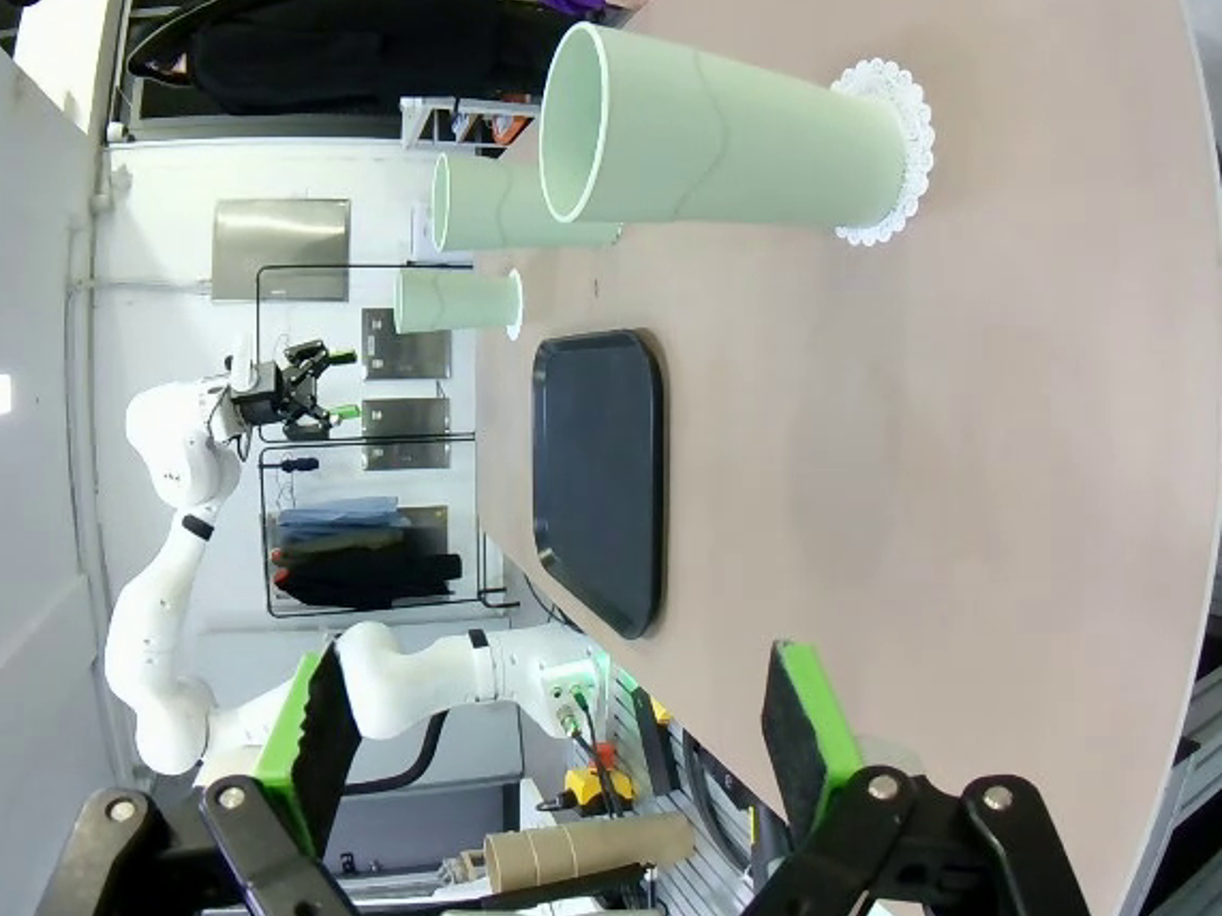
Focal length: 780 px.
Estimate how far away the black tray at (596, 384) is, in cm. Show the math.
Actual size ≈ 26.2 cm
Edge pixels: (598, 334), (598, 615)
Size in the image = 615 - 334 = 281 px
Depth = focal length · actual size / size in the image = 780 · 26.2 / 281 = 72.7 cm
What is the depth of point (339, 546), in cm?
428.3
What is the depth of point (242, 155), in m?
4.125
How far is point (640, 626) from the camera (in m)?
0.627
